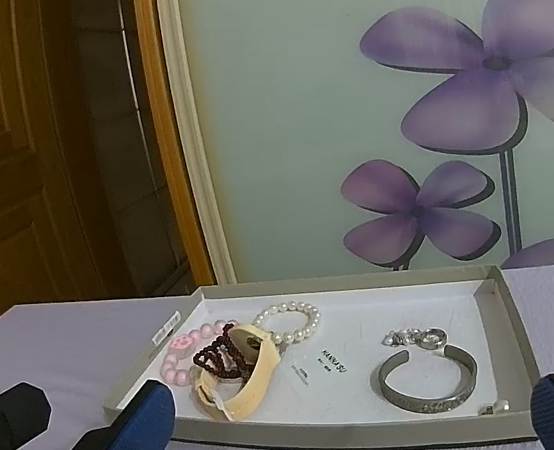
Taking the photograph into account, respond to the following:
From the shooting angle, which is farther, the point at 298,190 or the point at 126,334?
the point at 298,190

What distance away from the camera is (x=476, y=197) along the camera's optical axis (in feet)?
2.248

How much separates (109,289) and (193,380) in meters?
1.743

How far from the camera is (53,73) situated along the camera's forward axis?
5.362 feet

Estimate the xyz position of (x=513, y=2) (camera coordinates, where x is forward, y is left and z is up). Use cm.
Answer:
(55.6, -36.4, 37.6)

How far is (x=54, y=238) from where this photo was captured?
1589mm

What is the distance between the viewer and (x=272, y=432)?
0.235 metres

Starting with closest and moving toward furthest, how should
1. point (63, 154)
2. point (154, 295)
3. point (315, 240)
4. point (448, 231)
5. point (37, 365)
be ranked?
1. point (37, 365)
2. point (448, 231)
3. point (315, 240)
4. point (63, 154)
5. point (154, 295)

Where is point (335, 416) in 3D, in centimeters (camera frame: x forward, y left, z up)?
(25.8, -3.5, -12.4)

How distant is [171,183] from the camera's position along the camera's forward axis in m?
0.807

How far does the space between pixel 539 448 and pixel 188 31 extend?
0.788 m

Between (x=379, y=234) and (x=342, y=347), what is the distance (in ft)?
1.479

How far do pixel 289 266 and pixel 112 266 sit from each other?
4.646 feet

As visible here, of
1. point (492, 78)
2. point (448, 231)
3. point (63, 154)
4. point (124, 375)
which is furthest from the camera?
point (63, 154)

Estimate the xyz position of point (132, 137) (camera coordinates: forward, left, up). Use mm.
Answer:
(2338, 834, 503)

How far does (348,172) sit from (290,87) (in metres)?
0.179

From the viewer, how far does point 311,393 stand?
0.286m

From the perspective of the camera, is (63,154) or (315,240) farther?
(63,154)

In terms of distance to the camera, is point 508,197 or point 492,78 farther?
point 508,197

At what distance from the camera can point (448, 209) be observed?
70.6 centimetres

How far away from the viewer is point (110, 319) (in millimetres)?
483

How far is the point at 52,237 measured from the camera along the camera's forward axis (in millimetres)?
1578

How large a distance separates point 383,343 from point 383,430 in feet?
0.383
